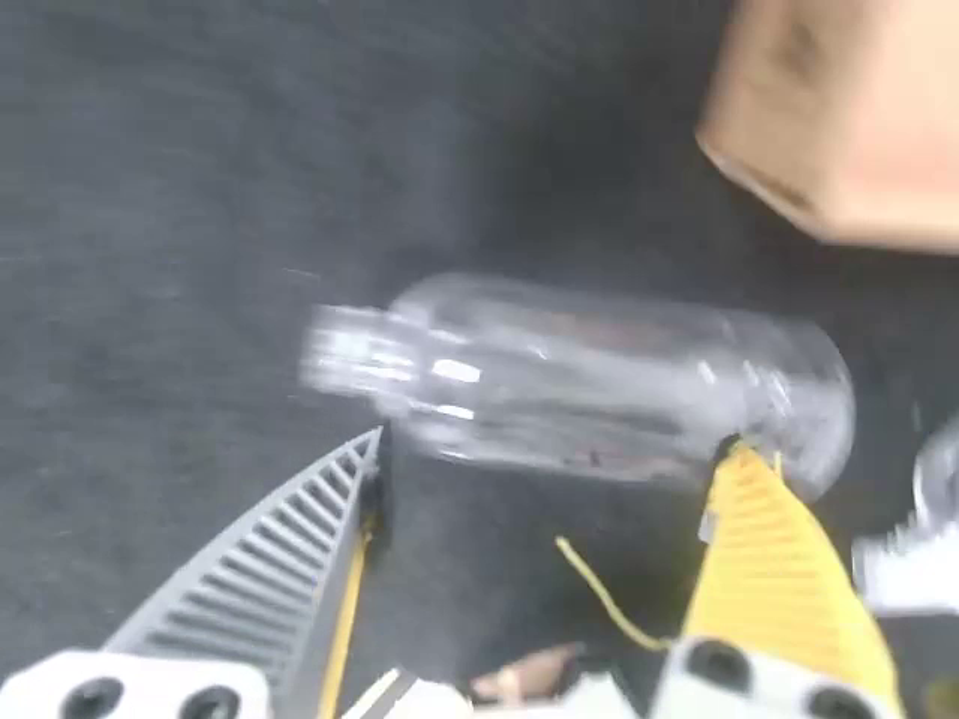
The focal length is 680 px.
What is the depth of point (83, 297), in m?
0.166
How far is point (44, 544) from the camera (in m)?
0.200
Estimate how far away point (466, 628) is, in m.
0.218
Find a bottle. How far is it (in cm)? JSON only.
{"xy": [498, 370], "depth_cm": 17.6}
